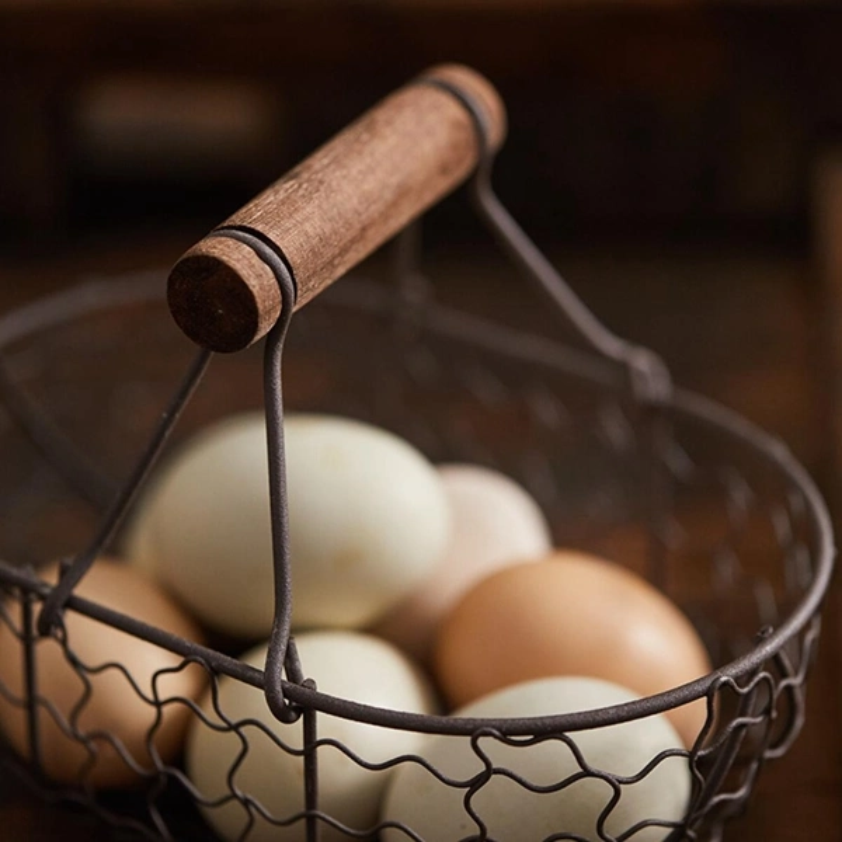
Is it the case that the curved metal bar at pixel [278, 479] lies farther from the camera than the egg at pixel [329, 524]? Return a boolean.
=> False
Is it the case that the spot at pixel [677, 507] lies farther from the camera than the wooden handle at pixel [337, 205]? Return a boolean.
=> True
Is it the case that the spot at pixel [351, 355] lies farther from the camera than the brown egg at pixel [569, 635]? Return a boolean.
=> True
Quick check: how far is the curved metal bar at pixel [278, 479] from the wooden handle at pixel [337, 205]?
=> That's roughly 4.9cm.
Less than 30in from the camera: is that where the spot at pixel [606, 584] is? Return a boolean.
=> True
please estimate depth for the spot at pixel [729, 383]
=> It's 56.0cm away.
